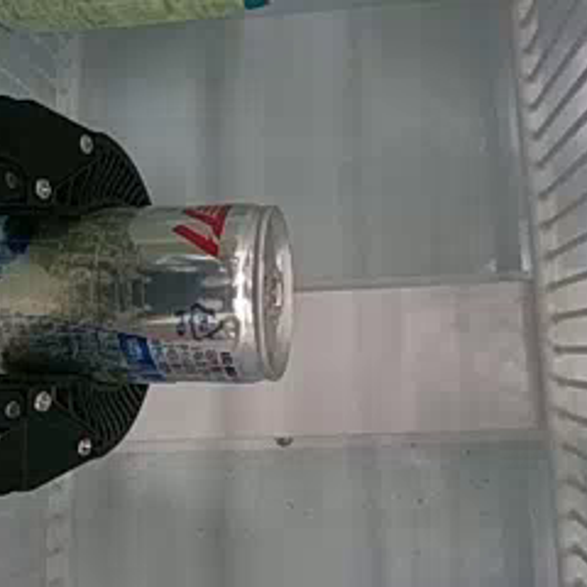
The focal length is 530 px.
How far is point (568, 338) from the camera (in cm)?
27.3
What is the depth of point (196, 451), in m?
0.313
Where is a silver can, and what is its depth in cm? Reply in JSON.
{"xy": [123, 297], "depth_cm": 13.9}
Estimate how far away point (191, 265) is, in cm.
14.0
